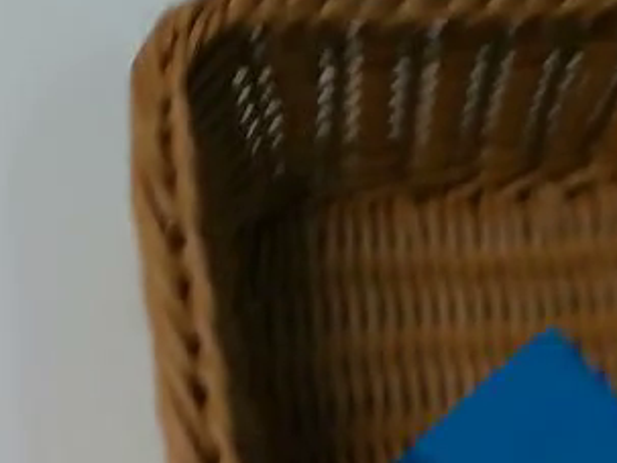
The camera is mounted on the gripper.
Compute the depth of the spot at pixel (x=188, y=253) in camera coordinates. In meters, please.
About 0.294 metres
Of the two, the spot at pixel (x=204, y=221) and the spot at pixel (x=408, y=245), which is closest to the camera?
The spot at pixel (x=204, y=221)
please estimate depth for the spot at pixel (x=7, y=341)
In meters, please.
About 0.347 metres
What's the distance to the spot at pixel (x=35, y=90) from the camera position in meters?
About 0.386 metres
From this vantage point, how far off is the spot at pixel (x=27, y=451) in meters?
About 0.334 metres
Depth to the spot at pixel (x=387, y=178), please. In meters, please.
About 0.381 metres
